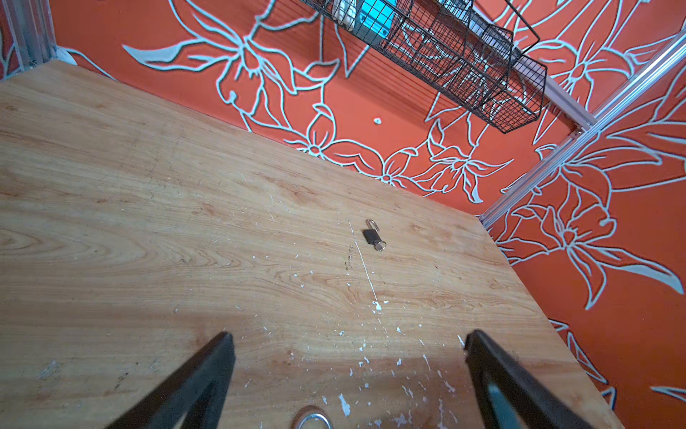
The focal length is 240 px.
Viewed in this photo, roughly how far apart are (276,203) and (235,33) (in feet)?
1.03

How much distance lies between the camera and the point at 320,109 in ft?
1.87

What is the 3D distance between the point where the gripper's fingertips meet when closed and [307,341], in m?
0.24

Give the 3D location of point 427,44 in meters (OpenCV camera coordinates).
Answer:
(0.166, -0.320, 0.509)

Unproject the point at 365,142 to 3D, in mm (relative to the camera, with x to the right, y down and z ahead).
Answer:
(45, -158, 643)

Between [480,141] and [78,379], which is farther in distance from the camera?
[480,141]

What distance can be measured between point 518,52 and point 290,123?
52.3 cm

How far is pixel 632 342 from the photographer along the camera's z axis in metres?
0.55

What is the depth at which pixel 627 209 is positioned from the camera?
0.60 meters

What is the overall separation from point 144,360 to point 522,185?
100.5 cm

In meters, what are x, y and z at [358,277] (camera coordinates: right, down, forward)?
(0.017, 0.114, 0.409)

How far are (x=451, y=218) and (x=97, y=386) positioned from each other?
776mm

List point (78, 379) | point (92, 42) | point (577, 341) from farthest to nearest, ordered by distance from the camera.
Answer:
point (577, 341) > point (92, 42) > point (78, 379)

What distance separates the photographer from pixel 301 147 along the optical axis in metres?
0.62

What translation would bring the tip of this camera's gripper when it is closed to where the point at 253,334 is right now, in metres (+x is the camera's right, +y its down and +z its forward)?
(-0.109, 0.088, 0.182)

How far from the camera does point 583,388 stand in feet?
1.64

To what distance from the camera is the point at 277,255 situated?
362mm

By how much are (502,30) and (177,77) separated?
0.66 metres

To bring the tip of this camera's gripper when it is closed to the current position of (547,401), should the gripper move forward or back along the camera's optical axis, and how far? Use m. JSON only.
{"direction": "back", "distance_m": 0.033}

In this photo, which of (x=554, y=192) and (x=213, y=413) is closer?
(x=213, y=413)

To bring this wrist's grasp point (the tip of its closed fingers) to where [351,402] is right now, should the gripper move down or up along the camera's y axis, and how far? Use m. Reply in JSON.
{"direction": "down", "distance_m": 0.161}

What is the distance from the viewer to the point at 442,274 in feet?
1.75

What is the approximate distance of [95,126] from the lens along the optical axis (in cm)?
36.0

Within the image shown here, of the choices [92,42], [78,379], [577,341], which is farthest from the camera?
[577,341]

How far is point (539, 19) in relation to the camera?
1.666ft

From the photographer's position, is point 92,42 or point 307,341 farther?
point 92,42

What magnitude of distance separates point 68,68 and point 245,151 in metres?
0.30
